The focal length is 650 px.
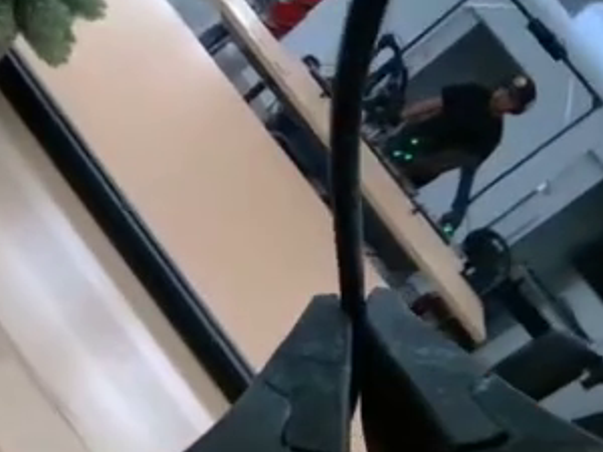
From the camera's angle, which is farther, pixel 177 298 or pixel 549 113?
pixel 549 113

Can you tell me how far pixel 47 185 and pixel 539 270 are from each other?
378.2 centimetres

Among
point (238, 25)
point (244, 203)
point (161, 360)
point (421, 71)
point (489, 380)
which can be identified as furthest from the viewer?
point (421, 71)

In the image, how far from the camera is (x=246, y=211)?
2.571ft

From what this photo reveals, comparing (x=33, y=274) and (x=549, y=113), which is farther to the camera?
(x=549, y=113)

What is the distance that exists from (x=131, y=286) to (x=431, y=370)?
379 millimetres

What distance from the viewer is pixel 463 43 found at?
12.264 feet

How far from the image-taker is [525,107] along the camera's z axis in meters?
3.71

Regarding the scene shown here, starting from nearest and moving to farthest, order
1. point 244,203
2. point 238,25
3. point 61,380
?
1. point 61,380
2. point 244,203
3. point 238,25

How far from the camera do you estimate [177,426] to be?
1.225 ft

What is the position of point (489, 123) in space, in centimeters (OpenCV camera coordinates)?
(102.4, -56.0, 361.3)

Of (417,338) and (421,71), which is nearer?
(417,338)

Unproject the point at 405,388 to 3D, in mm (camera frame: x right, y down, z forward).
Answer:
(11, 18, 73)

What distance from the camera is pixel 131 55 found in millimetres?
824

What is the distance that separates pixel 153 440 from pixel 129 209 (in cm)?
17.1

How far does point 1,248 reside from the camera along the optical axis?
34.4 cm

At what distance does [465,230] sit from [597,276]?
79.8 cm

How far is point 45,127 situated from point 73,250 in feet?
0.34

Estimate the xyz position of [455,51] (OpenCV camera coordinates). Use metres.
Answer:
(0.871, -0.993, 3.743)

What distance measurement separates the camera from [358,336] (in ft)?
0.29

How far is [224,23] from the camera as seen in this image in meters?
2.43

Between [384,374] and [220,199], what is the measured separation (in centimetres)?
66.0

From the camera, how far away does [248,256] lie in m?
0.68
